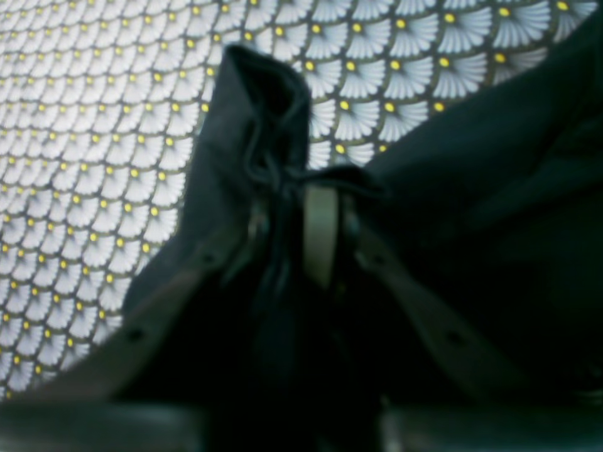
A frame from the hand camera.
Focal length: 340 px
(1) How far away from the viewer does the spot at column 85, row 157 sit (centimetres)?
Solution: approx. 28.6 cm
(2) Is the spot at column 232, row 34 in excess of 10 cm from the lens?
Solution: yep
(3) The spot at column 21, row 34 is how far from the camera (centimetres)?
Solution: approx. 35.2 cm
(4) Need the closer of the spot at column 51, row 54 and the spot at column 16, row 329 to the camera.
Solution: the spot at column 16, row 329
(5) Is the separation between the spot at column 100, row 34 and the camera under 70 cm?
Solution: yep
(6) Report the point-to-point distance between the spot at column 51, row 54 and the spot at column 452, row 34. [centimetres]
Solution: approx. 36.0 cm
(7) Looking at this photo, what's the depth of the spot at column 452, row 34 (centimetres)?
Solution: approx. 19.3 cm
